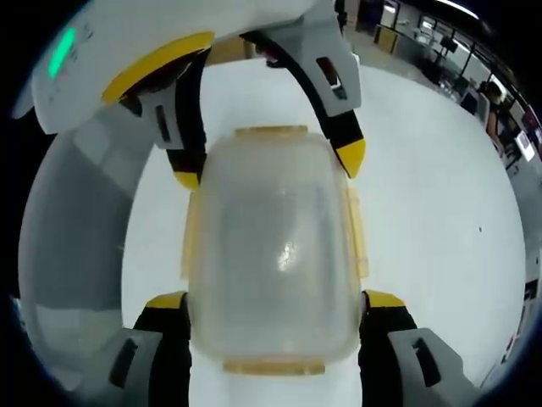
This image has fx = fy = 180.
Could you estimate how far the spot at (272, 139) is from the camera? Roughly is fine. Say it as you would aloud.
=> one hundred forty-nine millimetres
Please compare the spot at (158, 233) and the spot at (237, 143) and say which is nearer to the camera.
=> the spot at (237, 143)
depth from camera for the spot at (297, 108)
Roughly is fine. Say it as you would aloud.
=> two hundred fifty-five millimetres
